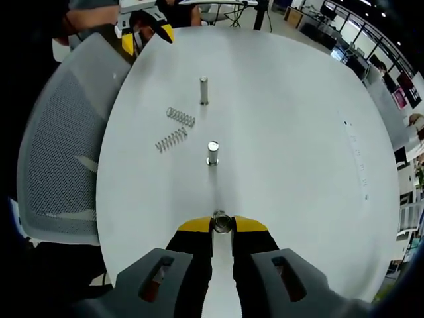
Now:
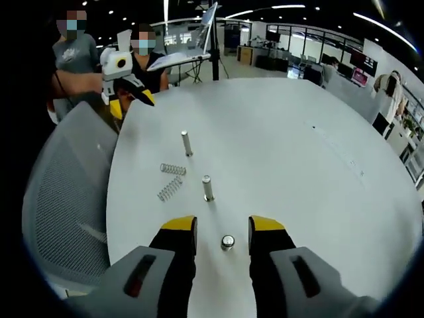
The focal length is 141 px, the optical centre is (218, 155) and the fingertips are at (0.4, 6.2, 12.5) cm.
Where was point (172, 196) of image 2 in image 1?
[171, 148]
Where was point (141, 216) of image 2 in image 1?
[134, 165]
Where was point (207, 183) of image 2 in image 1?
[214, 151]
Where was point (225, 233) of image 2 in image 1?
[220, 204]
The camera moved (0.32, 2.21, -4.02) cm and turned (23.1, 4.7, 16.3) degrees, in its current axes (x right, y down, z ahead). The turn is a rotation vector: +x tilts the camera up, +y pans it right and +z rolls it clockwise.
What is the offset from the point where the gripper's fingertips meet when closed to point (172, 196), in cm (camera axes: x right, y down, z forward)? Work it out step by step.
Match in image 1: (171, 148)
Lens distortion: too large to triangulate
Depth ≈ 22.6 cm
Right of the camera ≈ -8.0 cm
Down from the camera ≈ 7.2 cm
From the fingertips = (right, down, depth) − fingertips = (-8.0, 7.2, 22.6) − (0.4, 6.2, 12.5) = (-8.4, 1.0, 10.1) cm
Is that point where the fingertips would close? no
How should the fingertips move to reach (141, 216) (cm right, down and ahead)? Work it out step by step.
Match in image 1: (134, 165)
Lens distortion: too large to triangulate
Depth ≈ 19.7 cm
Right of the camera ≈ -13.2 cm
Down from the camera ≈ 10.4 cm
From the fingertips = (right, down, depth) − fingertips = (-13.2, 10.4, 19.7) − (0.4, 6.2, 12.5) = (-13.6, 4.2, 7.2) cm
Is that point where the fingertips would close? no
